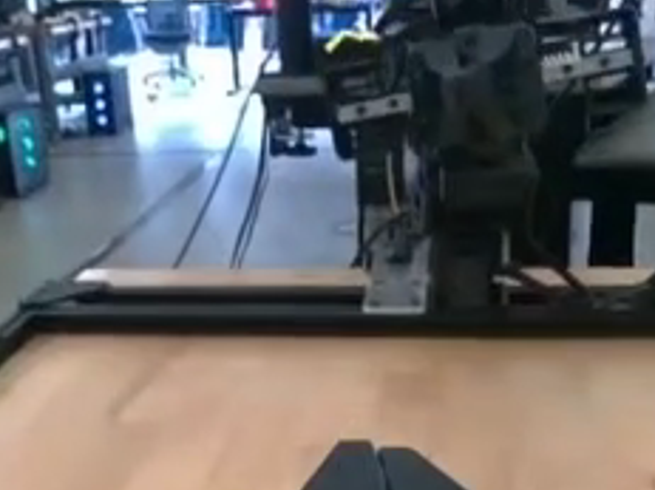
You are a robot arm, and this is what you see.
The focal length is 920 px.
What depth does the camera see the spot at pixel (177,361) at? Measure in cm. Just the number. 69.2
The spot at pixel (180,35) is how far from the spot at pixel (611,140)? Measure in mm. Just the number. 4180
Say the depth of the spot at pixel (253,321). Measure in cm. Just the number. 73.3
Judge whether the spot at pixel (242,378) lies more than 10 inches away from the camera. yes
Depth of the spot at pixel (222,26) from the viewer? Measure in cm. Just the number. 505.3
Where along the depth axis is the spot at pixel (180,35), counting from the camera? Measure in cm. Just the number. 503.0
